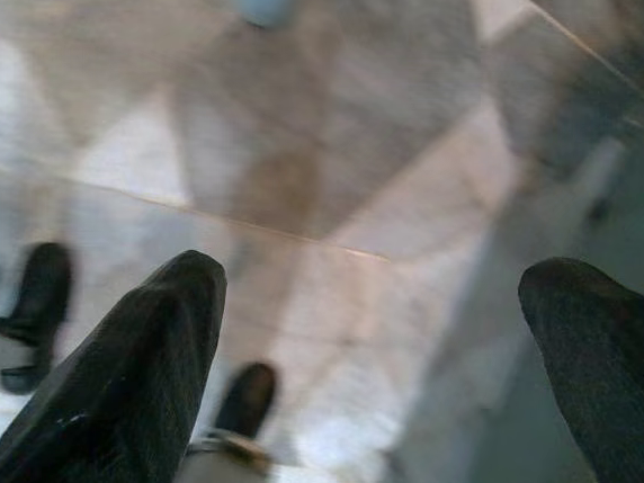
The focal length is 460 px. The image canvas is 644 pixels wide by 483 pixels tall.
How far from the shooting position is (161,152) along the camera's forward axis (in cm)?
63.6

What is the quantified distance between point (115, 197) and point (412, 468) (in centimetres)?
57.5

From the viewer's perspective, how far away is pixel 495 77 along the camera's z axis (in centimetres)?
72.6

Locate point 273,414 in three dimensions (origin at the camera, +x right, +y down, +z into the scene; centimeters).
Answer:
(-6.9, 24.5, 65.3)

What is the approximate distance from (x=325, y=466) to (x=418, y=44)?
0.632 m

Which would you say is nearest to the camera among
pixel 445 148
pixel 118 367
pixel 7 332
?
pixel 118 367

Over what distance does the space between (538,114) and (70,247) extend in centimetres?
74.4

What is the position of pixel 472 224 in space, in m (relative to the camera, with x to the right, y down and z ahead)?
(0.229, -0.026, 0.695)

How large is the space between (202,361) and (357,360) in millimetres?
601

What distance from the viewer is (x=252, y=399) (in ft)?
1.967

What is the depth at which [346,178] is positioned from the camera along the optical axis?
2.172 feet

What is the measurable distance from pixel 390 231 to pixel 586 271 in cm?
58.8

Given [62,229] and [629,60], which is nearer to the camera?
[62,229]

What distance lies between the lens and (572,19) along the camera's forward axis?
78.7cm

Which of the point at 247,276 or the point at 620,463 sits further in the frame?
the point at 247,276

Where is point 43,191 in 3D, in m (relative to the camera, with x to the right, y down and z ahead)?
(-0.368, -0.066, 0.620)

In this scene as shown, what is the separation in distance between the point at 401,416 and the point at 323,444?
4.74 inches

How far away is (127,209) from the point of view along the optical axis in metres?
0.631

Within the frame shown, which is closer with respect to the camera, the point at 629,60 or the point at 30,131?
the point at 30,131

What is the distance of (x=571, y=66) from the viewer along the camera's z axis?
2.583 feet

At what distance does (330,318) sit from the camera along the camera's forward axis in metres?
0.662

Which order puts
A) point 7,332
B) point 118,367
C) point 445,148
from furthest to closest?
1. point 445,148
2. point 7,332
3. point 118,367

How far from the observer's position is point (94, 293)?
62.8 centimetres
